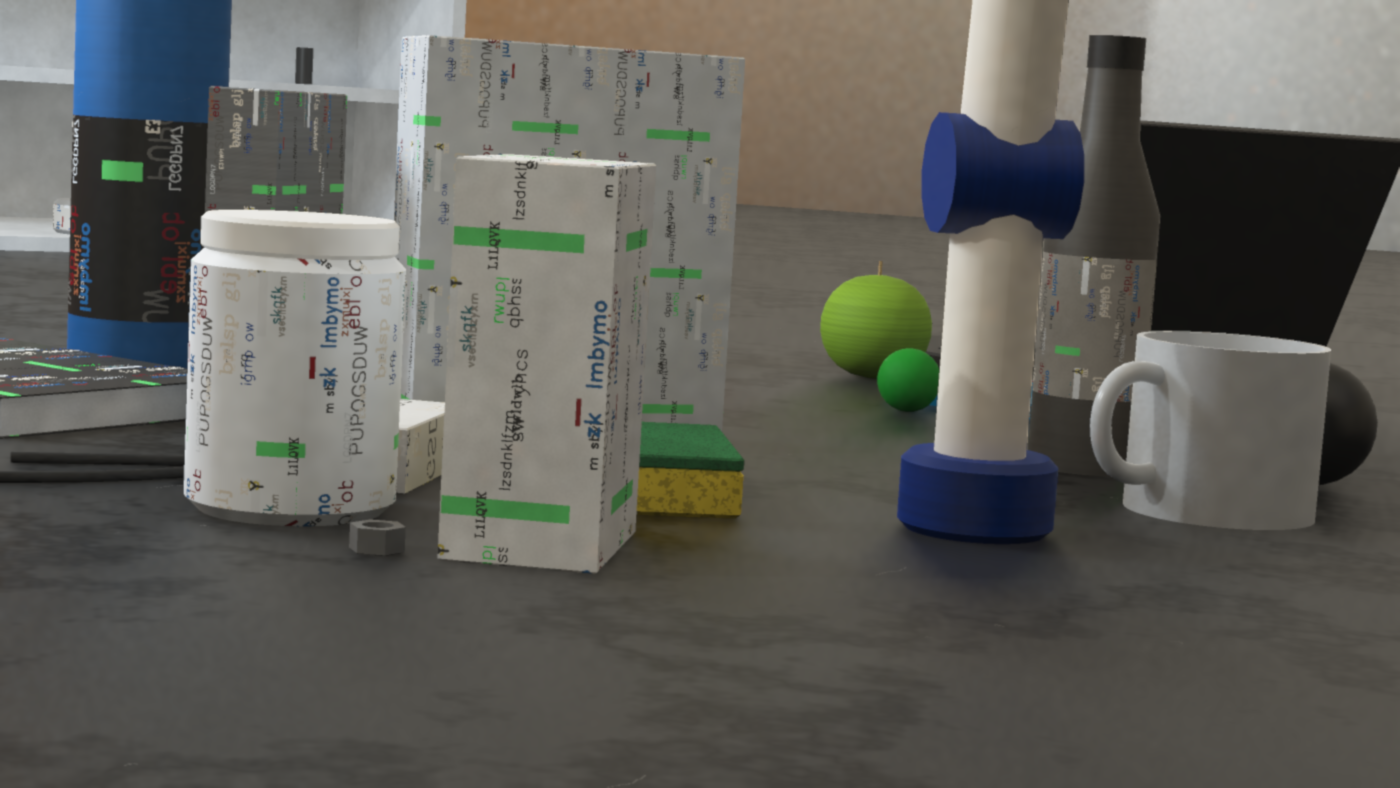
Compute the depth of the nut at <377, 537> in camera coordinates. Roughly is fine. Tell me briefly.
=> About 867 mm from the camera.
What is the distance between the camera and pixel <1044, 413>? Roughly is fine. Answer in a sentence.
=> The depth is 1199 mm.
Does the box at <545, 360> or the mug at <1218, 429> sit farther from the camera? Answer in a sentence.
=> I'd go with the mug.
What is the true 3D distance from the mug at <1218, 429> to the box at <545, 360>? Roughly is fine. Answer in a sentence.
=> It comes to 359 mm.
